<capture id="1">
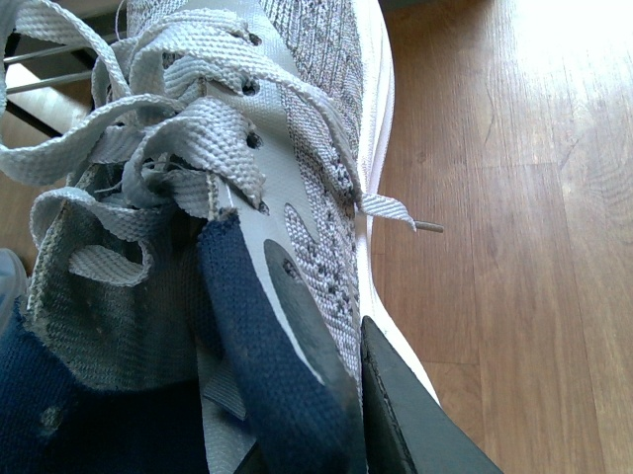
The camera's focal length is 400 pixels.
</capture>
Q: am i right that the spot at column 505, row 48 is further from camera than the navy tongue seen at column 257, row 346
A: Yes.
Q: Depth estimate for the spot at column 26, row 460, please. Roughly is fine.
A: 0.08 meters, roughly.
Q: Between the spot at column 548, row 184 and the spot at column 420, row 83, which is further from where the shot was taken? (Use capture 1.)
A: The spot at column 420, row 83 is farther.
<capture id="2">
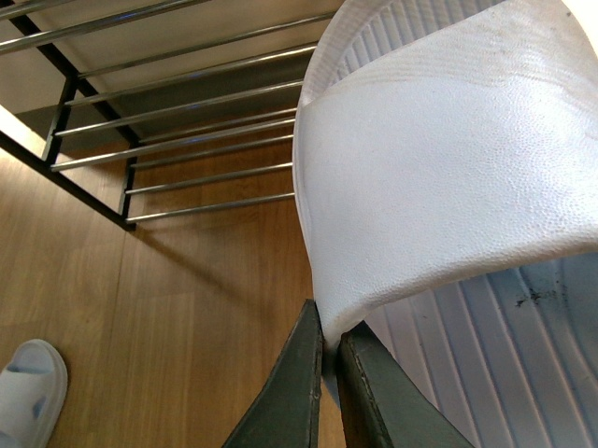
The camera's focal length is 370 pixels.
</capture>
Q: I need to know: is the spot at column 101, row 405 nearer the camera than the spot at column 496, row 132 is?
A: No.
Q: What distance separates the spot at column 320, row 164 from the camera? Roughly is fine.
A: About 0.10 meters from the camera.
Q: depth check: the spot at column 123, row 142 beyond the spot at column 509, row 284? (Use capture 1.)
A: No.
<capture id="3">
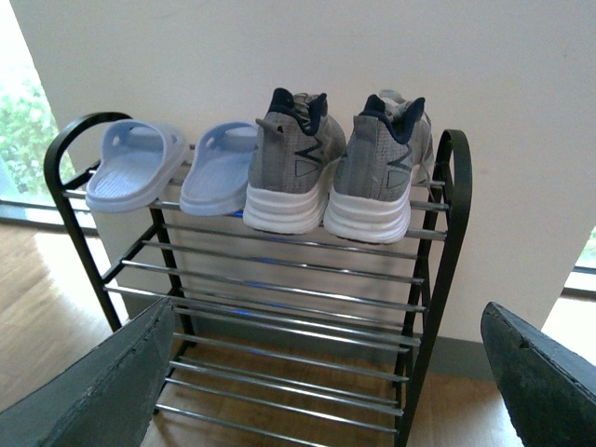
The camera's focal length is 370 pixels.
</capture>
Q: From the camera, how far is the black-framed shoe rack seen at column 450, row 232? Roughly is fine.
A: The depth is 0.34 meters.
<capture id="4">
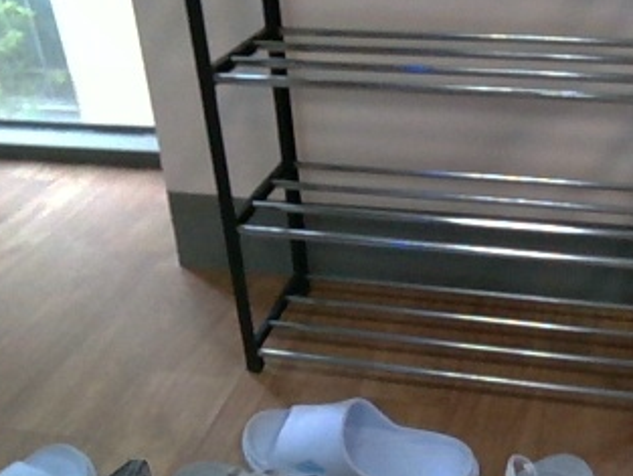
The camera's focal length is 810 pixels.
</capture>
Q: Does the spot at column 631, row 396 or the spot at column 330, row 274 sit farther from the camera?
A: I'd go with the spot at column 330, row 274.
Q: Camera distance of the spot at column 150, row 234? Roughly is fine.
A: About 1.35 meters from the camera.
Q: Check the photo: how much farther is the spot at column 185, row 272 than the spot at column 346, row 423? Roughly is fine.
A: Around 0.42 meters, I think.
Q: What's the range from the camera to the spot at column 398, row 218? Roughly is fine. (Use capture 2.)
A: That's 0.08 meters.
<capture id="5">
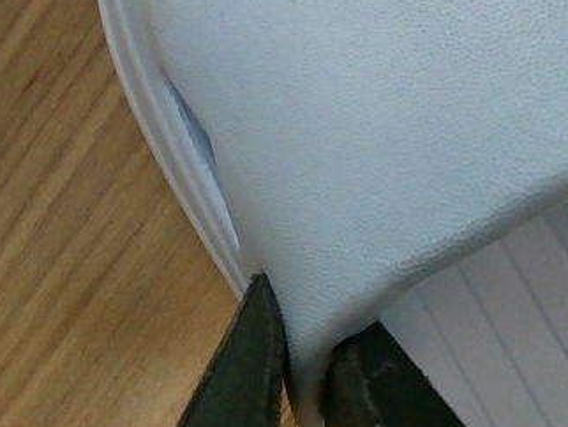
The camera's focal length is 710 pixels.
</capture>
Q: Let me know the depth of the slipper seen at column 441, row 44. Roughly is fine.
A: I'd say 0.08 meters.
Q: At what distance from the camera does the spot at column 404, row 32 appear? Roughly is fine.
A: The camera is 0.08 meters from the spot at column 404, row 32.
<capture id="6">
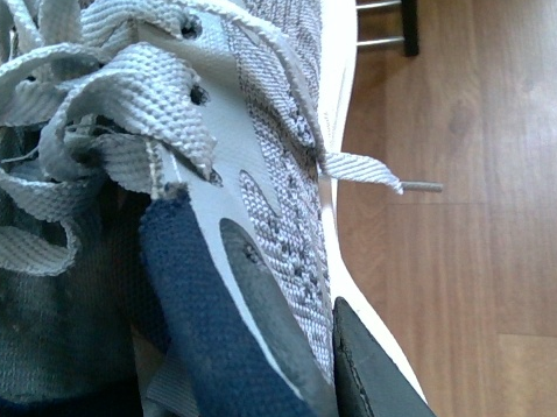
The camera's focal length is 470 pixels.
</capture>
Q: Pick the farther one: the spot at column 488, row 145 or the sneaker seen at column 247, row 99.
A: The spot at column 488, row 145 lies farther out.
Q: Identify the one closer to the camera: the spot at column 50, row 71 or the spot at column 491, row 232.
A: Closer: the spot at column 50, row 71
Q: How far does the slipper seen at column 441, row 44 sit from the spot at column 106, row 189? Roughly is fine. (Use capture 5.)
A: I'd say 0.09 meters.
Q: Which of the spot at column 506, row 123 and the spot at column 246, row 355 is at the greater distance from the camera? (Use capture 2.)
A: That would be the spot at column 246, row 355.
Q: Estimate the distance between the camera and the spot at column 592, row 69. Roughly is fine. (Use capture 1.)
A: I'd estimate 0.53 meters.
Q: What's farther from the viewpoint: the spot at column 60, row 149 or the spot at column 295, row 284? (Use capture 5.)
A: The more distant is the spot at column 60, row 149.
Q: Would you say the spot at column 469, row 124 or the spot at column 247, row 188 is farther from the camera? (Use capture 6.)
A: That's the spot at column 469, row 124.
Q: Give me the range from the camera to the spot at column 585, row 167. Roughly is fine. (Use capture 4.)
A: 0.96 meters.
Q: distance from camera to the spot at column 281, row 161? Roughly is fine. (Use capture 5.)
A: Roughly 0.09 meters.
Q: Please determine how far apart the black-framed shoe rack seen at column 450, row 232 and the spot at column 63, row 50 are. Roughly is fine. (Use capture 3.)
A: roughly 0.60 meters
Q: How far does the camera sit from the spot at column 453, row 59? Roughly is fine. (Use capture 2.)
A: Approximately 0.08 meters.
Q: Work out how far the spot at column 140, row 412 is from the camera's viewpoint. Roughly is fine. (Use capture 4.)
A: 0.95 meters or so.
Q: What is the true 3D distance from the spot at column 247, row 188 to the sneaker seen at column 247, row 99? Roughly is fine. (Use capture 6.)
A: Somewhere around 0.02 meters.
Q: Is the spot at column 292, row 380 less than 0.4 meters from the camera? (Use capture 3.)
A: No.
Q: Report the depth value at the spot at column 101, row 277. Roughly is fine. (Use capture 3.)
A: Estimated at 0.57 meters.
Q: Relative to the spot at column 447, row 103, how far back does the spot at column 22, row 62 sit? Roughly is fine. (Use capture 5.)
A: About 0.07 meters.
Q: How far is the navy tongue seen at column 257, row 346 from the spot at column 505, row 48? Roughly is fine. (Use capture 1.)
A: Approximately 0.66 meters.
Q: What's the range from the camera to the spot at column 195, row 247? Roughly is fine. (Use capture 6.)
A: Somewhere near 0.06 meters.
